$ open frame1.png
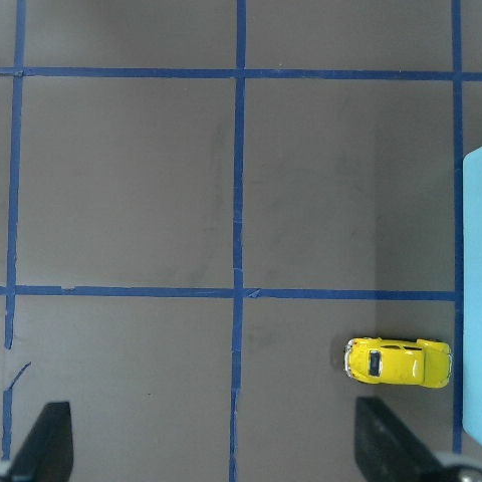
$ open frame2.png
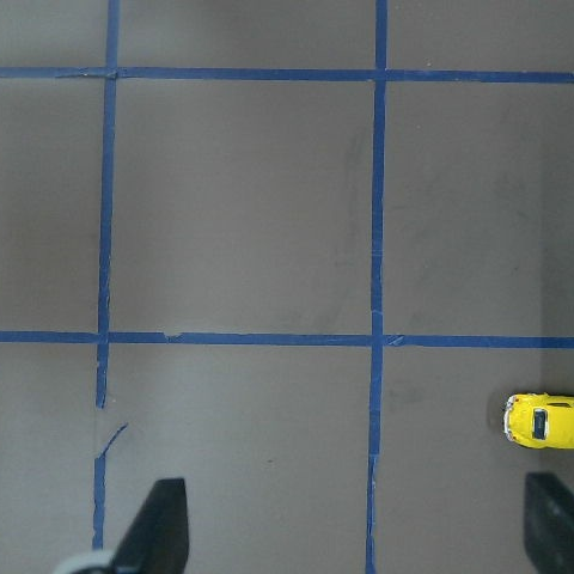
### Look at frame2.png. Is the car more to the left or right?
Right

